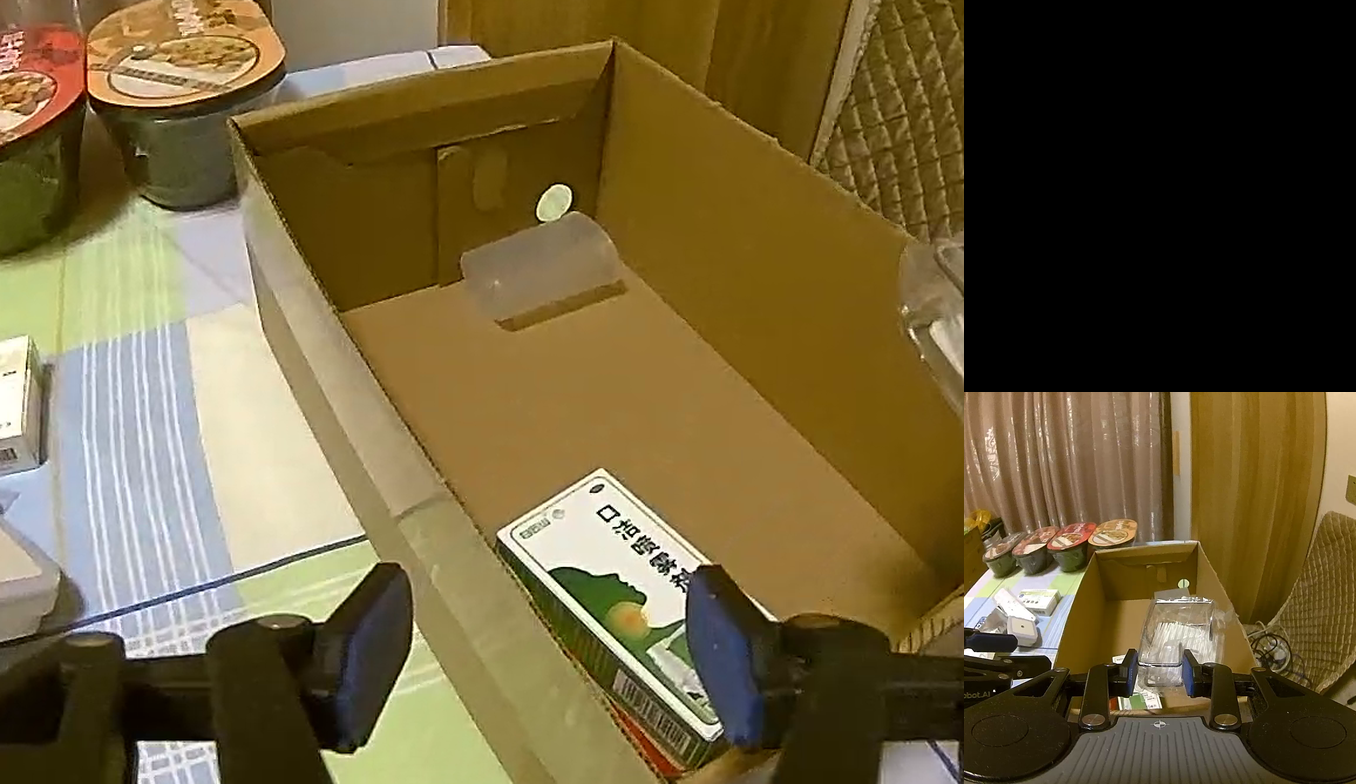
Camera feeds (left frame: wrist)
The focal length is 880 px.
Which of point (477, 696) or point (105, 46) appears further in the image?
point (105, 46)

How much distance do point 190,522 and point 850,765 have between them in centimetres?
34.8

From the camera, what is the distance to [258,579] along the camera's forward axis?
0.354 m

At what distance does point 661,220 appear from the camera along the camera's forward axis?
454 millimetres

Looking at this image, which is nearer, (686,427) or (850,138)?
(686,427)

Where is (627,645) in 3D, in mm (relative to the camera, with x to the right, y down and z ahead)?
(51, 92, 306)

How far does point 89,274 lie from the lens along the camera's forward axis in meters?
0.495

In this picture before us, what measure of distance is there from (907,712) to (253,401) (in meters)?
0.382

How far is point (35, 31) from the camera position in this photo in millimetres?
551

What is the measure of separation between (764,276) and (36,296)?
0.411 metres

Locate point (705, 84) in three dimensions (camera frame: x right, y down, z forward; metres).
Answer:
(0.240, -0.334, 0.889)

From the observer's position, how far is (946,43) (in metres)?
0.711

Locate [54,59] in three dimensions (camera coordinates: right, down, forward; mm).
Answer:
(-294, -222, 515)

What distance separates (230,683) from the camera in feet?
0.277

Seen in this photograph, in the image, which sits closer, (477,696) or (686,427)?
(477,696)

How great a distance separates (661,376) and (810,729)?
37.4 cm

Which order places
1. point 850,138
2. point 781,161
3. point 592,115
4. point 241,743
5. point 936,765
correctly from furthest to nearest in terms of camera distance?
point 850,138
point 592,115
point 781,161
point 936,765
point 241,743

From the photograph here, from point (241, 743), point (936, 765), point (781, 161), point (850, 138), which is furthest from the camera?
point (850, 138)

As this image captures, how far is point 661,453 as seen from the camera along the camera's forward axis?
405 mm

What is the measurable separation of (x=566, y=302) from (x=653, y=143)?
0.320ft

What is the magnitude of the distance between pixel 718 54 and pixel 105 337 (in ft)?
2.288

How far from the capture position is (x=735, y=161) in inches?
15.14

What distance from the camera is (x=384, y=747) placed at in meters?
0.303
